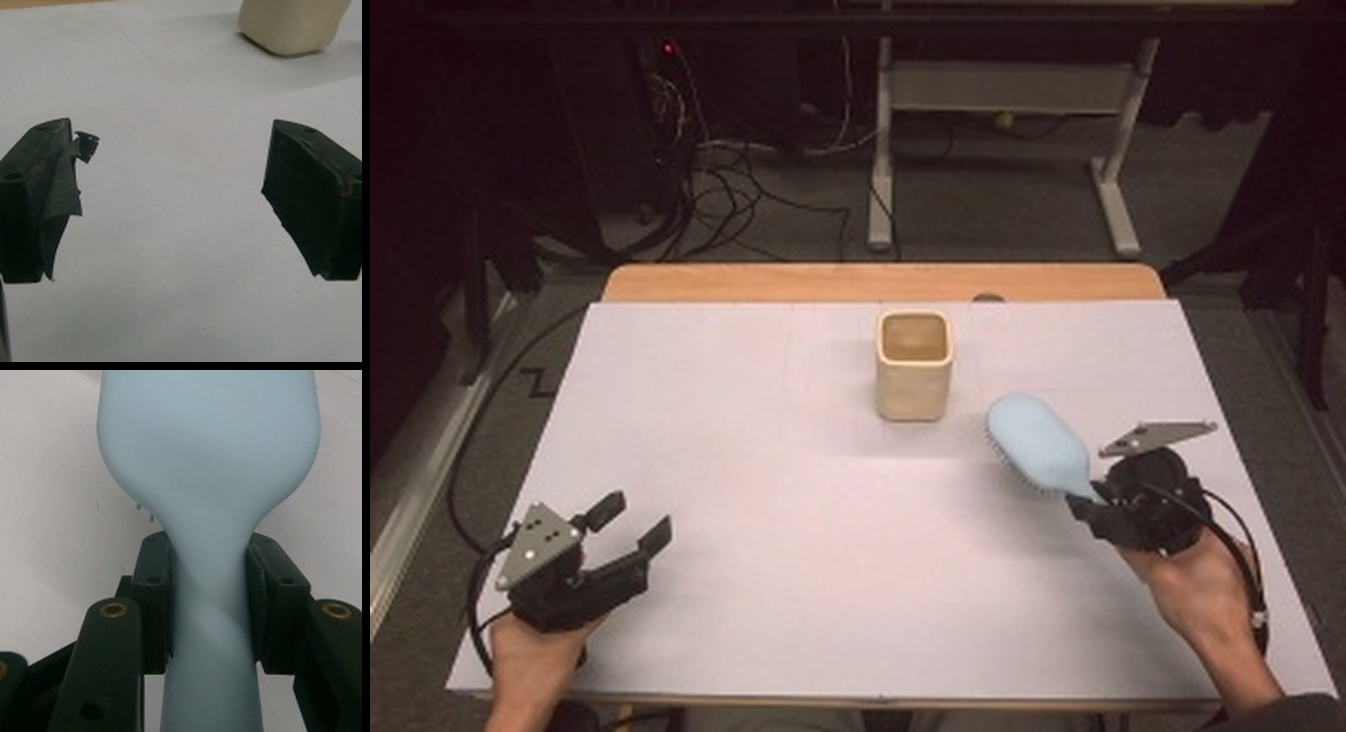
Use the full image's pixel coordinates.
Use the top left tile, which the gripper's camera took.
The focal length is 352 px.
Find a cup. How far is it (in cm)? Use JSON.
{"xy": [298, 12], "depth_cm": 31.0}
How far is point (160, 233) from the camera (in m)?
0.18
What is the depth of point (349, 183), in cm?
7.6
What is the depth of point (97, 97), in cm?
26.5
